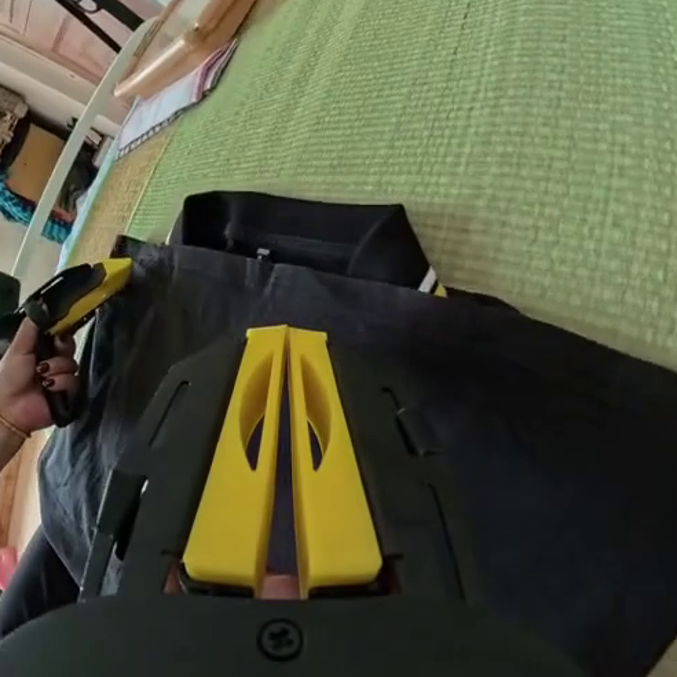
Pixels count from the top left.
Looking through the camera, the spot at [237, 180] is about 36.2 cm away.
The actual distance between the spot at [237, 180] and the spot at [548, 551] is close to 38.2 cm.
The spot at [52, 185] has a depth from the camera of 68.7 cm.
